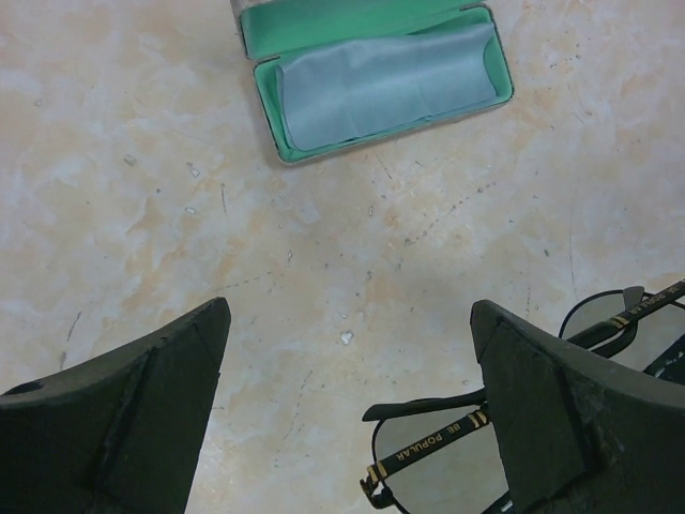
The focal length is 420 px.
How much does the light blue cloth measure along its longest side, in m?
Answer:
Maybe 0.138 m.
How wide is the light blue cloth, so I know how far to open the claw, in m?
Answer:
I'd put it at 0.053 m.
Need to know the nearer one: the light blue cloth or the case.
Answer:
Looks like the case.
